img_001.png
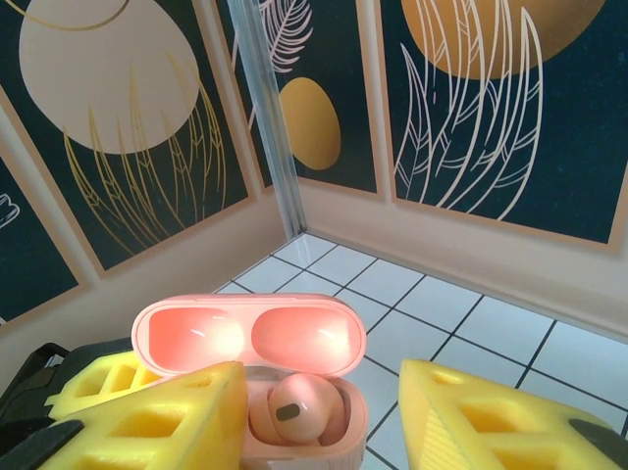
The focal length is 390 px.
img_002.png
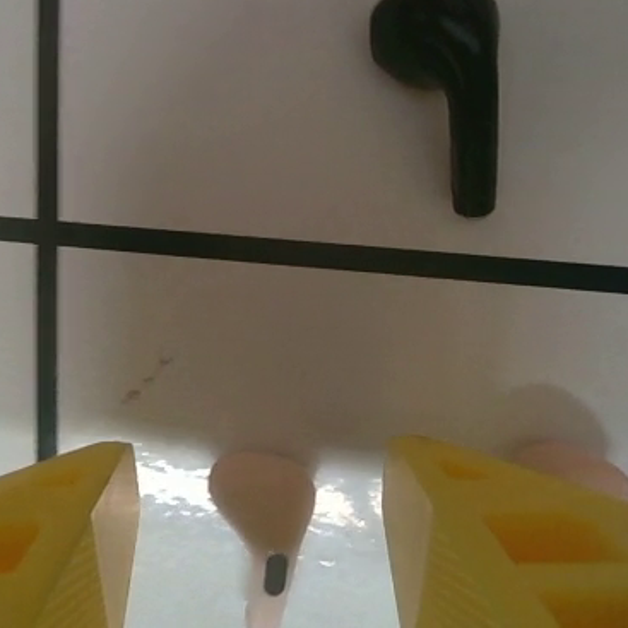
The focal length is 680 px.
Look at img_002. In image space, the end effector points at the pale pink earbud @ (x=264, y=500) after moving down.
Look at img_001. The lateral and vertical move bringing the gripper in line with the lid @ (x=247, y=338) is 2cm left and 0cm up.
